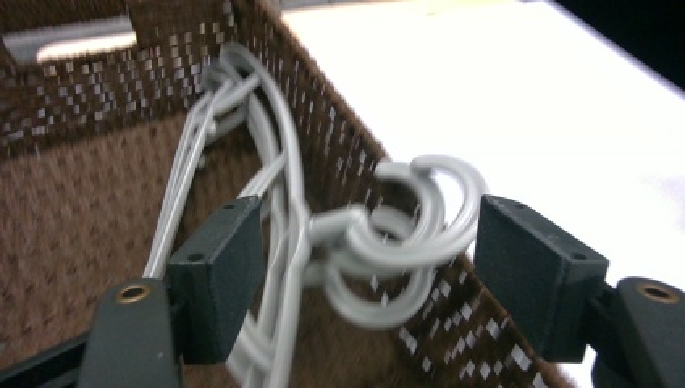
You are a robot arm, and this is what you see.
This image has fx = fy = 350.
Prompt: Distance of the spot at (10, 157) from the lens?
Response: 280mm

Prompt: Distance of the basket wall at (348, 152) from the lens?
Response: 226mm

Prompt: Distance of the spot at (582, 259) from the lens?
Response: 70mm

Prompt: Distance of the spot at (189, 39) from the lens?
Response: 305mm

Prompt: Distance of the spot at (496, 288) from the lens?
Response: 94mm

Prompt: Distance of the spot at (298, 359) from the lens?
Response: 237mm

